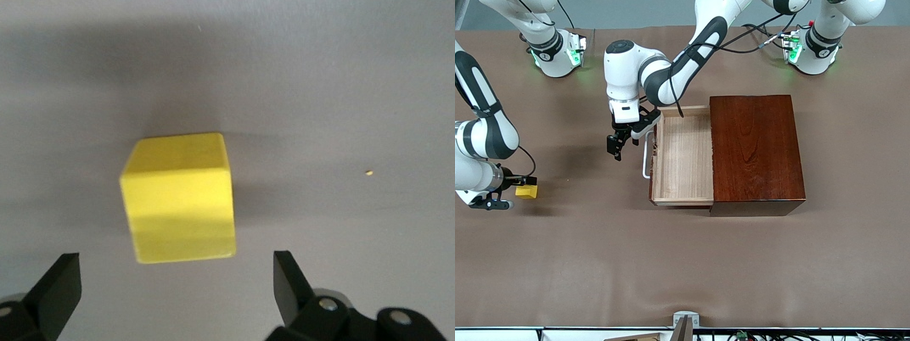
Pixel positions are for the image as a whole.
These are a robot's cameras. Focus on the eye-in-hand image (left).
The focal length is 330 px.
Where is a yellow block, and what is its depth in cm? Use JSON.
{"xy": [180, 199], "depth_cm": 15.7}
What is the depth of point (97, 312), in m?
0.240
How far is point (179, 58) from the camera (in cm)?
17.8
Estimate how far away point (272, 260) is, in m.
0.223
